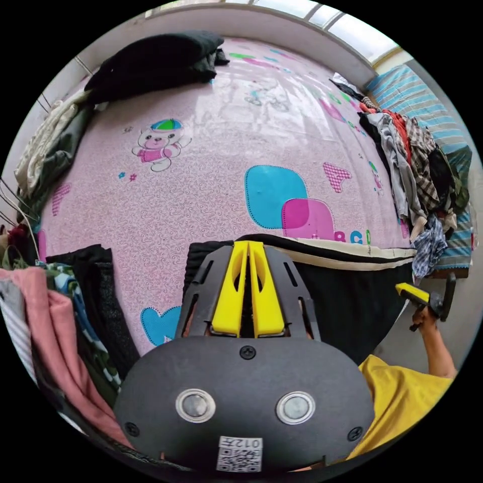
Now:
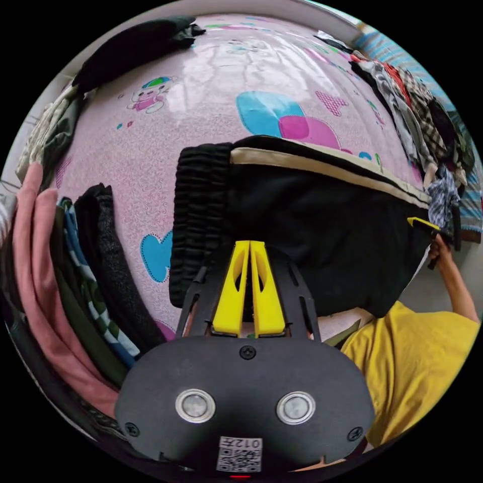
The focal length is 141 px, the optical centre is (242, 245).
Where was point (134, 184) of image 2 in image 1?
[135, 256]
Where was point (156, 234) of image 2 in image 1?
[157, 308]
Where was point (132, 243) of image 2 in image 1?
[132, 310]
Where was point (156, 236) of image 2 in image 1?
[156, 311]
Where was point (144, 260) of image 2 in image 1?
[144, 327]
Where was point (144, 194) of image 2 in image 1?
[145, 270]
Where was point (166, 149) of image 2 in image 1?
[170, 226]
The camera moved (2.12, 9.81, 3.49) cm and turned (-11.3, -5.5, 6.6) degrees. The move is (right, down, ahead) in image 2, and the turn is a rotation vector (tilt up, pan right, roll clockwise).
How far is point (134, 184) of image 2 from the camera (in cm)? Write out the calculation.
In image 1: (135, 256)
Lens distortion: too large to triangulate
Estimated depth ≈ 18.2 cm
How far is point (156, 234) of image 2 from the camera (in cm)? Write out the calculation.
In image 1: (157, 308)
Lens distortion: too large to triangulate
Estimated depth ≈ 19.9 cm
